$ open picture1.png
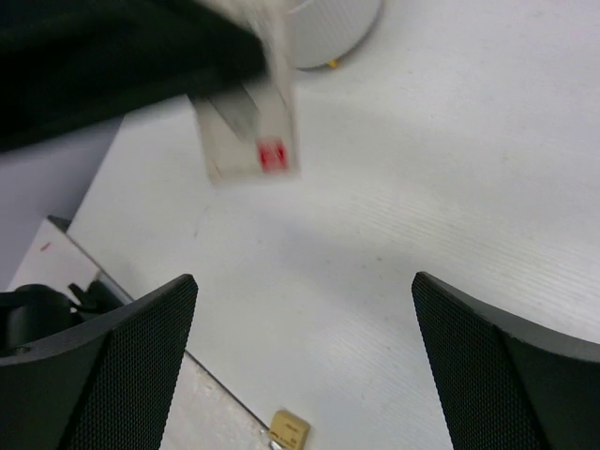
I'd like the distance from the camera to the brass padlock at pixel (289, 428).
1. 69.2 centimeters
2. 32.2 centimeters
2
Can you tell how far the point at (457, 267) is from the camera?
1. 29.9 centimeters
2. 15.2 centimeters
1
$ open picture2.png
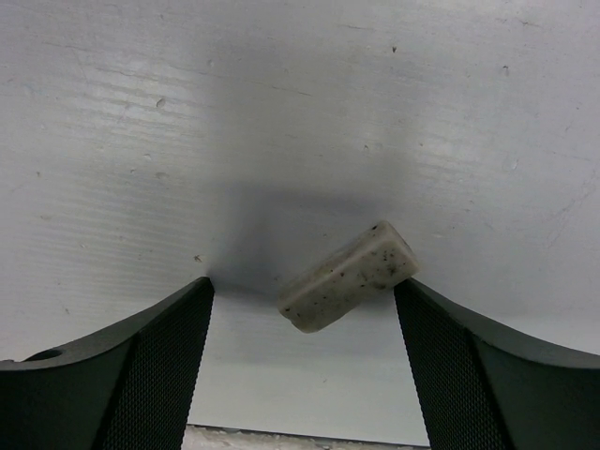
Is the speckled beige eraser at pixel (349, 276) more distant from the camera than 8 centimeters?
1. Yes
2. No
1
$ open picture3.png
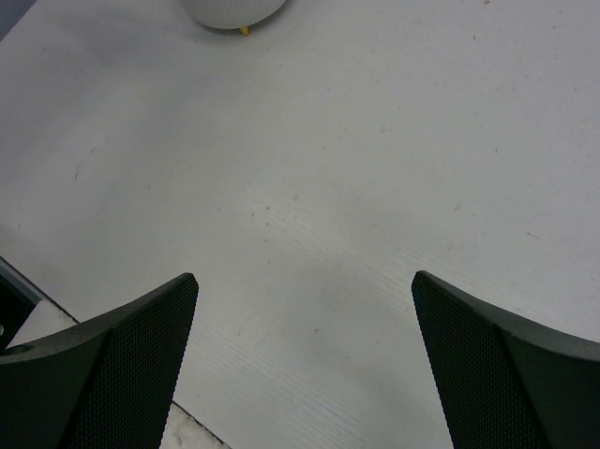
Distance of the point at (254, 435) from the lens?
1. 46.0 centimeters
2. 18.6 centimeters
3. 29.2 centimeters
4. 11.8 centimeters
3
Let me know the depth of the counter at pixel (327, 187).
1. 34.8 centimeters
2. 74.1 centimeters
1
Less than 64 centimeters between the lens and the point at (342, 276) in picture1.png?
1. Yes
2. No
1
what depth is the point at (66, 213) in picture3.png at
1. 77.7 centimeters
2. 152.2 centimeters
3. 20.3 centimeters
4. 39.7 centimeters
4
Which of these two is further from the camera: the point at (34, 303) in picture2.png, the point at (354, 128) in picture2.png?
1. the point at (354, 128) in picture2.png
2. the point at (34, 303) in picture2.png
2
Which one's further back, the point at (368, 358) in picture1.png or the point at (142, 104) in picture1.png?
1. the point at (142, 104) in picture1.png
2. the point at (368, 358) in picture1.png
2
